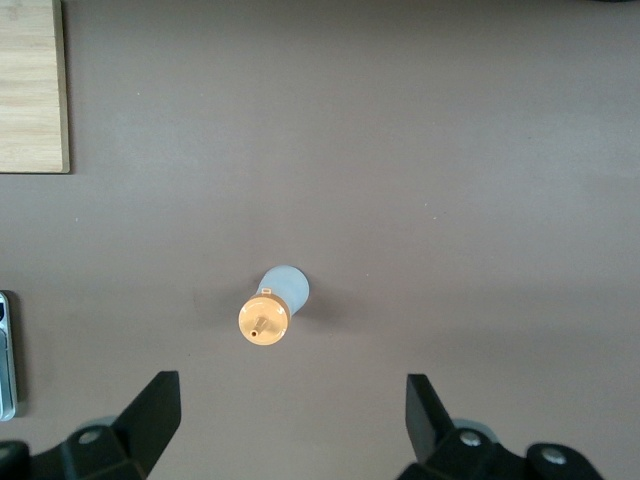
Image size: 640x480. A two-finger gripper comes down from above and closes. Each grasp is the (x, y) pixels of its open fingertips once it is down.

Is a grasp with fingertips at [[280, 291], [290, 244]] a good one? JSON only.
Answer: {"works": false, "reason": "finger_hits_object"}

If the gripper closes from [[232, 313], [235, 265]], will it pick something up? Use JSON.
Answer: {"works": false, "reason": "slips"}

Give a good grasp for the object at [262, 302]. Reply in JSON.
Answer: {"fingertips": [[234, 313], [271, 346]]}

